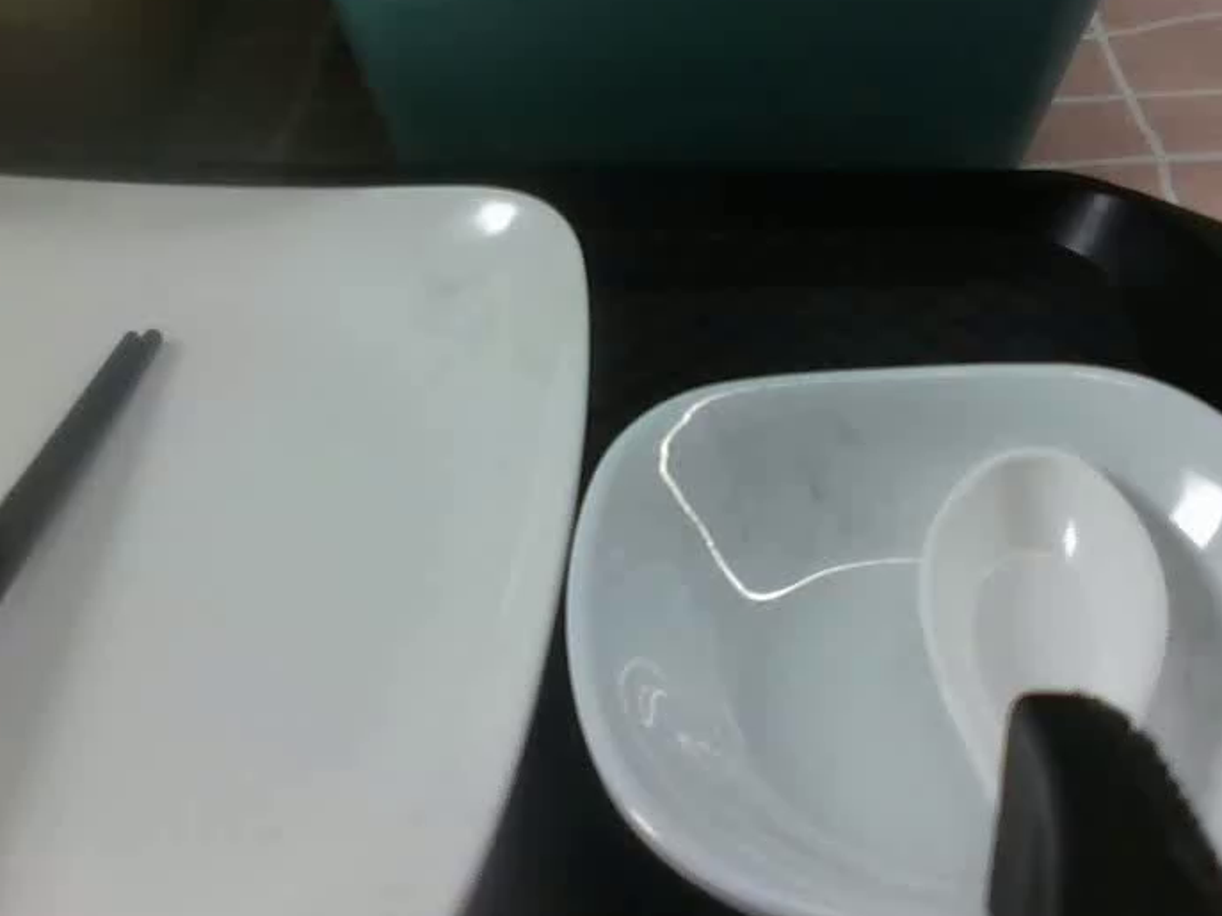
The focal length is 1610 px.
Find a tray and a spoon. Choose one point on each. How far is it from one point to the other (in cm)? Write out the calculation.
Tray: at (765, 274), depth ~ 39.9 cm
Spoon: at (1043, 577), depth ~ 29.6 cm
Gap in the image plane ~ 7.6 cm
Depth gap = 39.9 - 29.6 = 10.3 cm
Total distance = sqrt(gap in the image plane**2 + depth gap**2) = sqrt(7.6**2 + 10.3**2) = 12.8 cm
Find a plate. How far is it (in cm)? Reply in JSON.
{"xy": [189, 808], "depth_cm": 27.5}
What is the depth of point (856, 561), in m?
0.314
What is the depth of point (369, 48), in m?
0.401
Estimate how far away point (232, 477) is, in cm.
33.9
